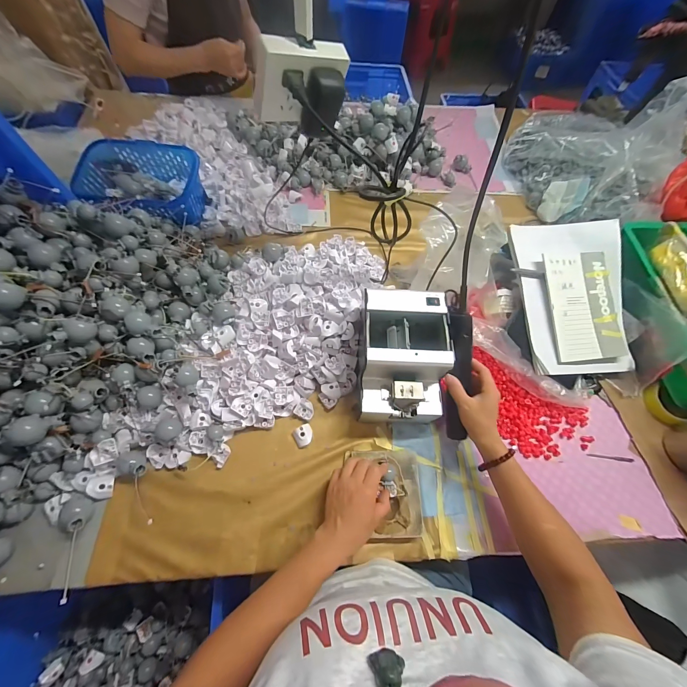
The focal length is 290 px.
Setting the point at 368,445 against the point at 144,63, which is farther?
the point at 144,63

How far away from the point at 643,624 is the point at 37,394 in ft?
4.60

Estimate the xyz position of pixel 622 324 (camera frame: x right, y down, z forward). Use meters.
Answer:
(0.570, -0.039, 0.594)

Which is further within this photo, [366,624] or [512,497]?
[512,497]

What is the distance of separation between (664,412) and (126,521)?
964 mm

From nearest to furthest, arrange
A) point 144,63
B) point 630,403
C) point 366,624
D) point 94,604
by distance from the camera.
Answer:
point 366,624 → point 630,403 → point 94,604 → point 144,63

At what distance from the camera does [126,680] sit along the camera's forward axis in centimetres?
59.4

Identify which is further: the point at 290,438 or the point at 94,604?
the point at 94,604

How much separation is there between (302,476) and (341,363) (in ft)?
0.63

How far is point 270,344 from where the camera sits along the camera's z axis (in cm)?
51.3

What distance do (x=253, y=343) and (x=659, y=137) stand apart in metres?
1.05

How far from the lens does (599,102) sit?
109.3 cm

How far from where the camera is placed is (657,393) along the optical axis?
1.892 feet

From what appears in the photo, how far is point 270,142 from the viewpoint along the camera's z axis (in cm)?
75.9

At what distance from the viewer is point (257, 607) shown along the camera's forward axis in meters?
0.33

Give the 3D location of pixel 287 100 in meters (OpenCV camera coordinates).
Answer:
(-0.080, -0.349, 0.418)

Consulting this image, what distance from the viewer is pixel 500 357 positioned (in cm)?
51.1

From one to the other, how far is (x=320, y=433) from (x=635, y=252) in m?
0.72

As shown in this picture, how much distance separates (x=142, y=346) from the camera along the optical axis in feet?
1.48

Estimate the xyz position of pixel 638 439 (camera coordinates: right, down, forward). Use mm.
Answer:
(559, 183, 552)

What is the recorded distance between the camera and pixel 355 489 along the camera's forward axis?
39.3 cm

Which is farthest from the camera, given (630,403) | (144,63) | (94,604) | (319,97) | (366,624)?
(144,63)

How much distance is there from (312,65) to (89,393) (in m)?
0.56
